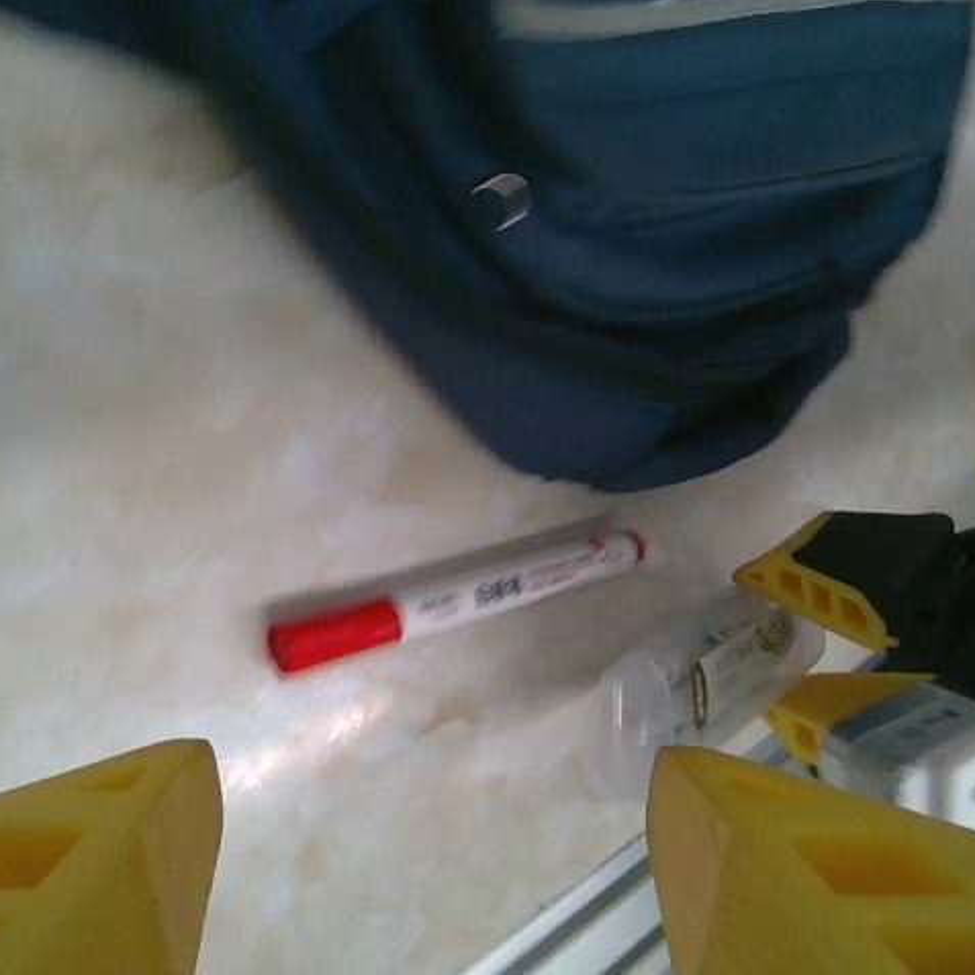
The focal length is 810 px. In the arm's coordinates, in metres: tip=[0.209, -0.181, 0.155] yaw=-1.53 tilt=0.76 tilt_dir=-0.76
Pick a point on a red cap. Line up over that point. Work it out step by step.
Red cap: at (336, 636)
Going straight down, the gripper lands at: (129, 638)
Gap right in the image ≈ 0.054 m
Gap up in the image ≈ -0.001 m
Image right, in the arm's axes = (cos(yaw), sin(yaw)) = (cos(-1.53), sin(-1.53)) = (0.041, -0.999)
Image up, in the arm's axes = (-sin(yaw), cos(yaw)) = (0.999, 0.041)
Move = gap right * image right + gap up * image up = 0.054 * (0.041, -0.999) + (-0.001) * (0.999, 0.041) = (0.001, -0.054) m
Goal = tip + move = (0.209, -0.181) + (0.001, -0.054) = (0.210, -0.235) m
Distance to move = sqrt(0.001^2 + (-0.054)^2) = 0.054 m
Already lined up (within 0.02 m)? 0.054 >= 0.02, so no
